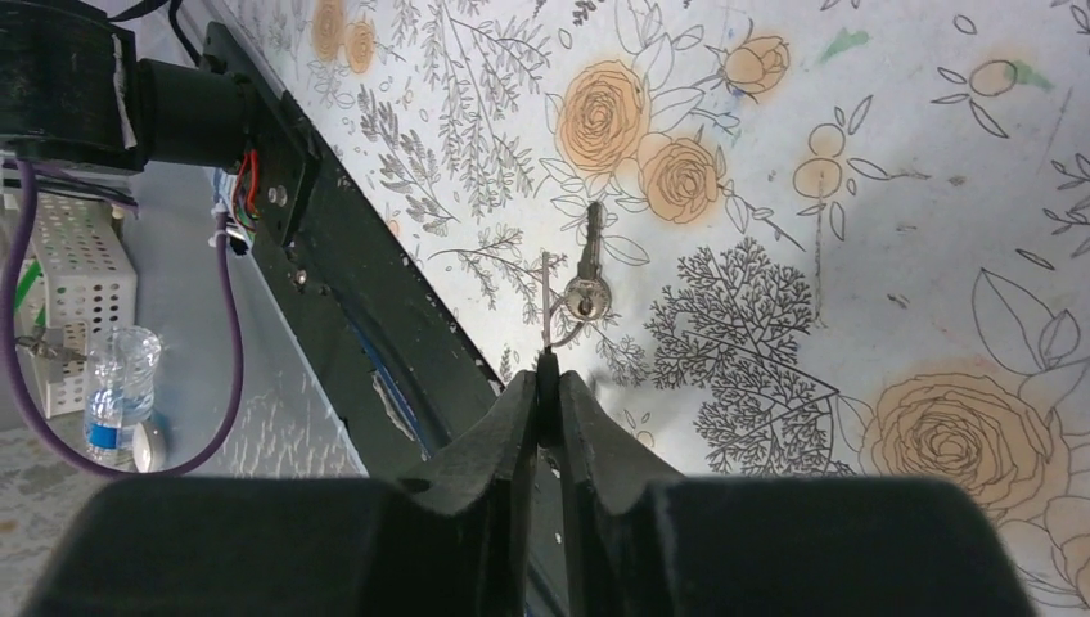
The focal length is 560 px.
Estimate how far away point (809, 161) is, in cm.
15.4
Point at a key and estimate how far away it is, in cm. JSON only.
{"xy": [588, 296], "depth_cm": 20.8}
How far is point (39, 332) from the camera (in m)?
0.636
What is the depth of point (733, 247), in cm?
17.0
